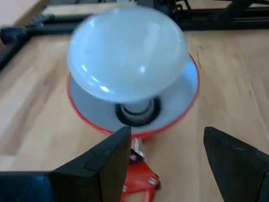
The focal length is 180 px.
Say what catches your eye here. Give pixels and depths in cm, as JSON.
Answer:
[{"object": "red lamp shade", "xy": [190, 95], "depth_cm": 17.2}]

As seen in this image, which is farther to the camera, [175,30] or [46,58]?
[46,58]

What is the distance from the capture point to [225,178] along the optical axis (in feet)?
0.250

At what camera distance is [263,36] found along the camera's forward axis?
38.9cm

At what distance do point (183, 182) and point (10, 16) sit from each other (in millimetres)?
713

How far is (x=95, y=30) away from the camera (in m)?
0.148

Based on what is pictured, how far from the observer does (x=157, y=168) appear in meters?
0.244

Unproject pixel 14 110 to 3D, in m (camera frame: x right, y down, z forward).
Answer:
(-0.220, 0.018, 0.355)

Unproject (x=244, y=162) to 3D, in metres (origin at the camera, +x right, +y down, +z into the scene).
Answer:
(0.041, 0.023, 0.063)

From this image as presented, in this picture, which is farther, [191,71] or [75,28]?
[75,28]

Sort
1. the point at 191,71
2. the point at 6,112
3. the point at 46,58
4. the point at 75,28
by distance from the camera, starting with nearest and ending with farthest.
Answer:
1. the point at 191,71
2. the point at 6,112
3. the point at 46,58
4. the point at 75,28

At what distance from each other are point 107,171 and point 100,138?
230mm

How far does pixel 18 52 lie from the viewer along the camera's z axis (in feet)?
1.594

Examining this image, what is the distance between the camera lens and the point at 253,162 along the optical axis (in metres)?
0.060

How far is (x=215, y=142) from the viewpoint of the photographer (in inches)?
3.35

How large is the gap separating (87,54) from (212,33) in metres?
0.384

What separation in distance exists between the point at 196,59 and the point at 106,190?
35.9 cm

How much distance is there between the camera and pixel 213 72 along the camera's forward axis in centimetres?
34.2
